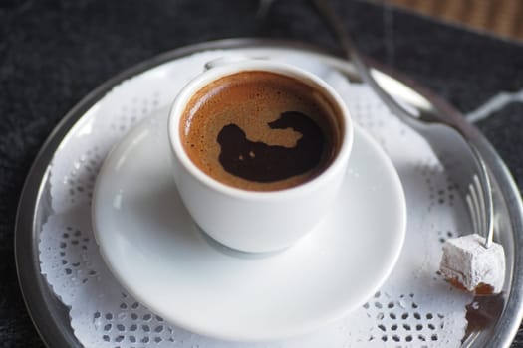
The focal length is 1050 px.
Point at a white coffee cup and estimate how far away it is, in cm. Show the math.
Location: (256, 207)
Endpoints: (240, 62), (268, 251)
Apparent span = √((268 - 240)² + (251 - 62)²) = 191 px
Actual span ≈ 6.9 cm
Distance from the camera = focal length × actual span / apparent span = 1050 × 6.9 / 191 = 37.9 cm
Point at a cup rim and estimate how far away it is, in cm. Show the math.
Location: (271, 69)
Endpoints: (169, 116), (353, 138)
Apparent span = √((353 - 169)² + (138 - 116)²) = 185 px
Actual span ≈ 6.9 cm
Distance from the camera = focal length × actual span / apparent span = 1050 × 6.9 / 185 = 39.2 cm
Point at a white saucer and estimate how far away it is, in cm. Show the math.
Location: (236, 276)
Endpoints: (96, 232), (394, 261)
Apparent span = √((394 - 96)² + (261 - 232)²) = 299 px
Actual span ≈ 11.3 cm
Distance from the camera = focal length × actual span / apparent span = 1050 × 11.3 / 299 = 39.7 cm
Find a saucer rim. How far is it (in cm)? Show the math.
Location: (273, 334)
Endpoints: (100, 251), (398, 251)
Apparent span = 398 - 100 = 298 px
Actual span ≈ 10.9 cm
Distance from the camera = focal length × actual span / apparent span = 1050 × 10.9 / 298 = 38.4 cm
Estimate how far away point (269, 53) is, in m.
0.499
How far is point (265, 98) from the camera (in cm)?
41.8
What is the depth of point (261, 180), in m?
0.388
